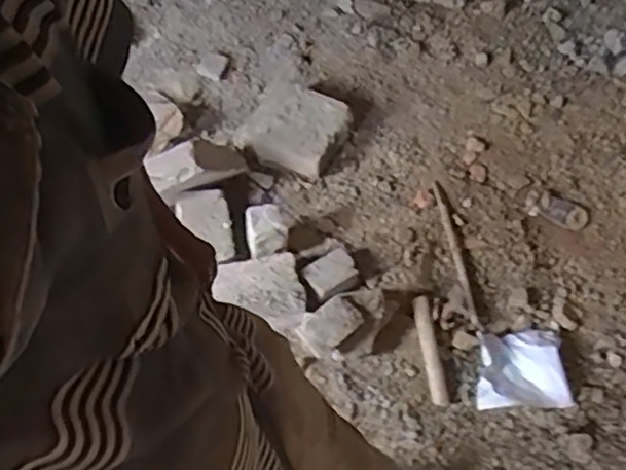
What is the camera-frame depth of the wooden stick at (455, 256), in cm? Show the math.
Edge pixels: (435, 181), (480, 331)
Physical span across the view ≈ 34.1 cm
Apparent span = √((480 - 435)² + (331 - 181)²) = 157 px
Focal length ≈ 680 px
Depth = focal length × physical span / apparent span = 680 × 34.1 / 157 = 147.7 cm
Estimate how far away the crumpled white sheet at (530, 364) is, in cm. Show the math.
Edge pixels: (475, 395), (572, 395)
Physical span across the view ≈ 19.3 cm
Apparent span = 572 - 475 = 97 px
Depth = focal length × physical span / apparent span = 680 × 19.3 / 97 = 135.3 cm
